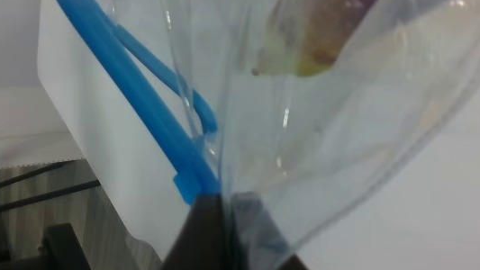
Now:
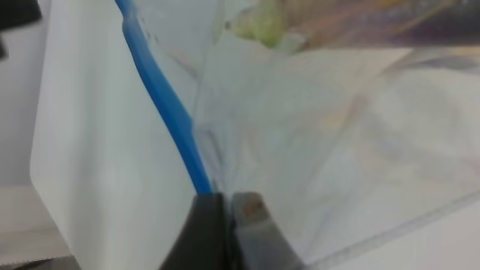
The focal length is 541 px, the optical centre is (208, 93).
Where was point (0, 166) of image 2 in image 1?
[7, 65]
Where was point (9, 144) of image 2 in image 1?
[14, 41]
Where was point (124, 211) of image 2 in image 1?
[133, 111]
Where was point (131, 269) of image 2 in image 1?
[141, 173]
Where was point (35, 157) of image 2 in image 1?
[41, 55]
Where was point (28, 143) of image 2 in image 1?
[34, 41]
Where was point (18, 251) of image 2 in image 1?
[38, 152]
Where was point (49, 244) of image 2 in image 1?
[68, 146]
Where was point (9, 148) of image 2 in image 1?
[15, 46]
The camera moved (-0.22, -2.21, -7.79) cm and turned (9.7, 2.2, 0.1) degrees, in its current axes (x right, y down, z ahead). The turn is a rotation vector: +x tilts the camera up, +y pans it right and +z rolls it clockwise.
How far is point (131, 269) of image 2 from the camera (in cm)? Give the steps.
Match in image 1: (141, 173)
Lens distortion: small
With the camera's turn undone = (141, 173) rotated by (-9.7, -2.2, -0.1) degrees = (117, 271)
Shift in x = 117 - 131 = -14 px
Pixels from centre = 117 - 208 = -91 px
Depth = (focal length * move right - pixels from centre * move ahead) / shift = (541 * (-0.22) - (-91) * (-7.79)) / (-14) = (-119.02 - 708.89) / (-14) = -827.91 / (-14) = 59.1 cm
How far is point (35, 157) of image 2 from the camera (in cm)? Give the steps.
Match in image 1: (41, 55)
Lens distortion: small
With the camera's turn undone = (41, 55) rotated by (-9.7, -2.2, -0.1) degrees = (17, 147)
Shift in x = 17 - 35 = -18 px
Pixels from centre = 17 - 208 = -191 px
Depth = (focal length * move right - pixels from centre * move ahead) / shift = (541 * (-0.22) - (-191) * (-7.79)) / (-18) = (-119.02 - 1487.89) / (-18) = -1606.91 / (-18) = 89.3 cm
